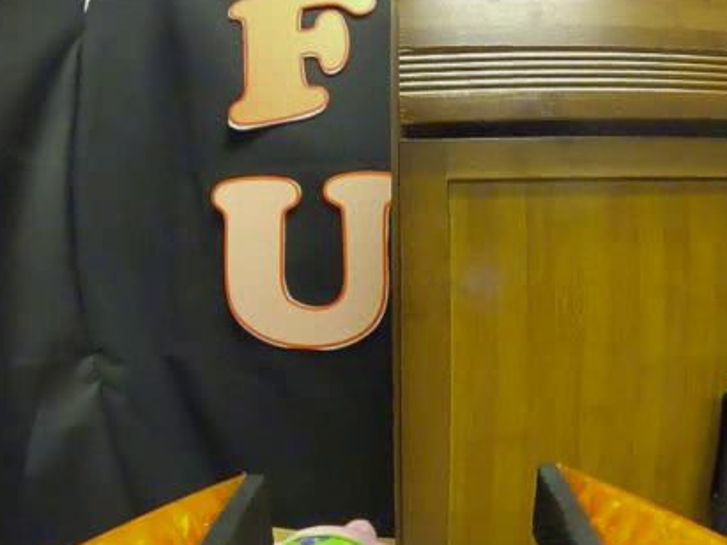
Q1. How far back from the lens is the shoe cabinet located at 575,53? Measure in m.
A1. It's 0.353 m away.

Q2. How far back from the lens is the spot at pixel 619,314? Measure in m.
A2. It's 0.367 m away.

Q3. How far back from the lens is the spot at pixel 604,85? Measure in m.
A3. It's 0.347 m away.

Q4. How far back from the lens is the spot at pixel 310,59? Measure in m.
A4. It's 0.948 m away.

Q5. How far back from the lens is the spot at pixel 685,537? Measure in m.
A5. It's 0.098 m away.

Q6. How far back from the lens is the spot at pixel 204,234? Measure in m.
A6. It's 0.988 m away.

